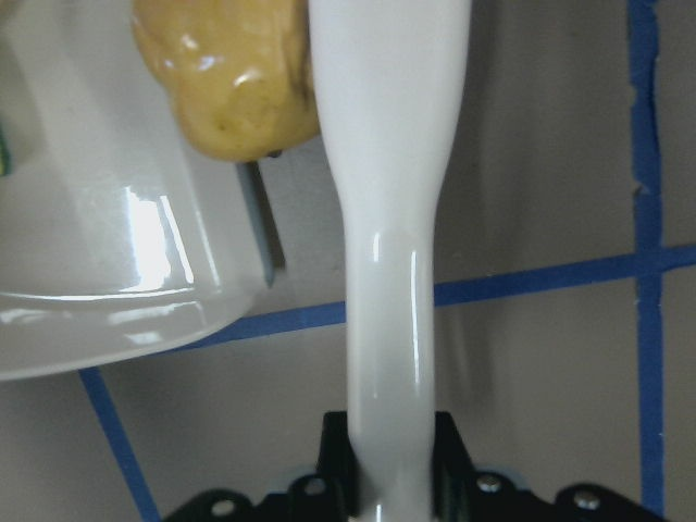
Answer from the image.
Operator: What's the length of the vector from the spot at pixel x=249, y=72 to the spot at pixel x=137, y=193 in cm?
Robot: Just about 9.0 centimetres.
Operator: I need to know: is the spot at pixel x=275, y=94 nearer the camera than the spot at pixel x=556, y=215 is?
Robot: yes
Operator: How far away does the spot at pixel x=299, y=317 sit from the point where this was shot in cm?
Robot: 20.9 centimetres, roughly.
